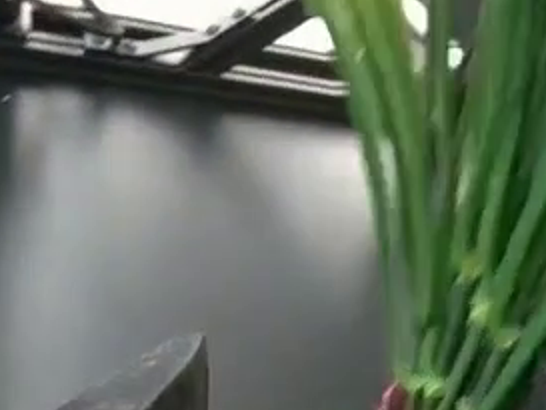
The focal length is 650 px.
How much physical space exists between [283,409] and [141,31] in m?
0.287

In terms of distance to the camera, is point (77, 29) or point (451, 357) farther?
point (77, 29)

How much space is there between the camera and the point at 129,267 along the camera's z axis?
1.004ft

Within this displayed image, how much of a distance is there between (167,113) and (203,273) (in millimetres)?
141

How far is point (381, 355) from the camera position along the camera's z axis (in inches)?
12.14

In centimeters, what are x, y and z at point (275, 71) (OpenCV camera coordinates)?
(0.2, -9.4, 46.8)

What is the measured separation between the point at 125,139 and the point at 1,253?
116 mm

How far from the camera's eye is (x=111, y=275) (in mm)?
298

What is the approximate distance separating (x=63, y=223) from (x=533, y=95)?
269mm

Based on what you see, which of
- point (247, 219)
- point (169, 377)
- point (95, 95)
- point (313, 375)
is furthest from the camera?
point (95, 95)

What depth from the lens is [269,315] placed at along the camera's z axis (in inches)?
12.07

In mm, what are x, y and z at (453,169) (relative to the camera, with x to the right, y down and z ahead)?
(26, -5, 94)

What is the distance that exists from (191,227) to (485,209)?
0.847ft

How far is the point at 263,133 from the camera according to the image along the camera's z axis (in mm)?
433

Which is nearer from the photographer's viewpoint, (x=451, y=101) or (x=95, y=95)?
(x=451, y=101)

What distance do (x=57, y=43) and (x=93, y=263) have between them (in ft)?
0.584

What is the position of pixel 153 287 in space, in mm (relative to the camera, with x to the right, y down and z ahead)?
(-55, 38, 300)

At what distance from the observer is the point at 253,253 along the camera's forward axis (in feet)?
1.112

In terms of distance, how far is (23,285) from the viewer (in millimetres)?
280

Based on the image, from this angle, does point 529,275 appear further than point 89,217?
No

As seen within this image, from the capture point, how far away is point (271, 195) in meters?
0.383

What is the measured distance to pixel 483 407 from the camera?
0.317ft

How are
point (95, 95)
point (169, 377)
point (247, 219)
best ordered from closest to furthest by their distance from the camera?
1. point (169, 377)
2. point (247, 219)
3. point (95, 95)
